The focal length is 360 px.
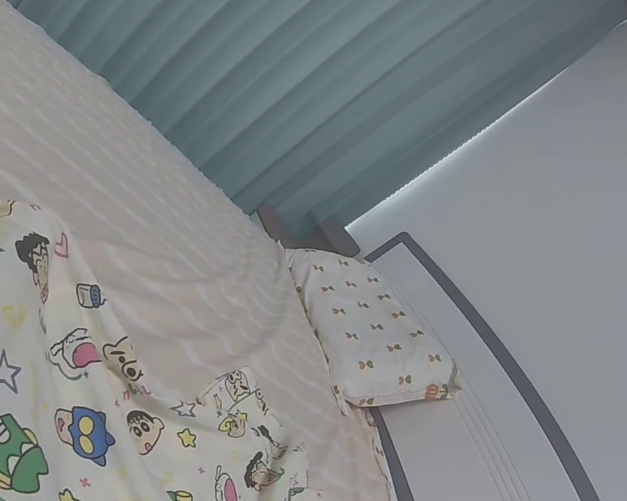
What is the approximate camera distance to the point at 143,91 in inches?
49.30

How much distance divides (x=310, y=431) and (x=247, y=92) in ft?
4.164

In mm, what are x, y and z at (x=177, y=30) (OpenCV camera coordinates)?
(-429, -826, 1196)

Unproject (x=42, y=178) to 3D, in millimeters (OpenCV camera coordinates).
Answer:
(-321, -106, 366)

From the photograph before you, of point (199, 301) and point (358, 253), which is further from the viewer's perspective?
point (358, 253)

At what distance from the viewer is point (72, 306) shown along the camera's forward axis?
25.6 centimetres

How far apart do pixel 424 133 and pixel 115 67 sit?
52.66 inches

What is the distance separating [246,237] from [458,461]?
0.851m

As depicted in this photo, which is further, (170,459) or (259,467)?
(259,467)

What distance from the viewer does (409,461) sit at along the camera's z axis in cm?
93.4

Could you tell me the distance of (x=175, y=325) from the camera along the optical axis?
411 millimetres

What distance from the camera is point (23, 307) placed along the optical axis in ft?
0.627

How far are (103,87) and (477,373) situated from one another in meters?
1.333

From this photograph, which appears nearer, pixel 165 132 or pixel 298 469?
pixel 298 469

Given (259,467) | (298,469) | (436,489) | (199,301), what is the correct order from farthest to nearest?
(436,489) > (199,301) > (298,469) > (259,467)

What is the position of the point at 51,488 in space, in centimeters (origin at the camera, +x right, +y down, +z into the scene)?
(-14.6, 13.8, 14.1)

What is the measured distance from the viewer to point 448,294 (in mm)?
1275

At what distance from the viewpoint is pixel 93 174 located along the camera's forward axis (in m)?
0.495

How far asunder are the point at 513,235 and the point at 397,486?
936 millimetres

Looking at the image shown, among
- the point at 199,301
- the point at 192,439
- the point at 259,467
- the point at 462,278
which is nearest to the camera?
the point at 192,439

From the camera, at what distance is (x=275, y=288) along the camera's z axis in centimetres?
94.9

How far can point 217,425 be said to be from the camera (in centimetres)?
31.8

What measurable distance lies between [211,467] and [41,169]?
0.419 meters
